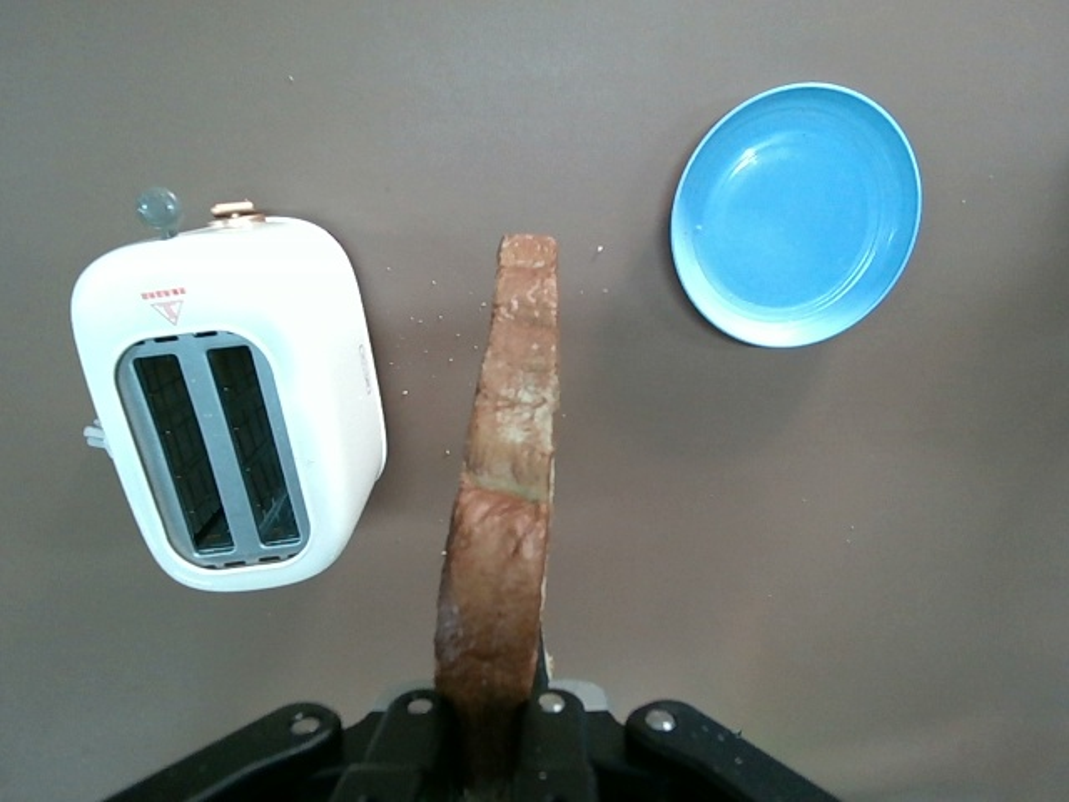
**With the gripper opened to 50 centimeters, will the plate at (795, 209) fit between the fingers? True or false?**
true

**What's the distance to the plate at (795, 209) from the camera position?**
approximately 51.2 centimeters

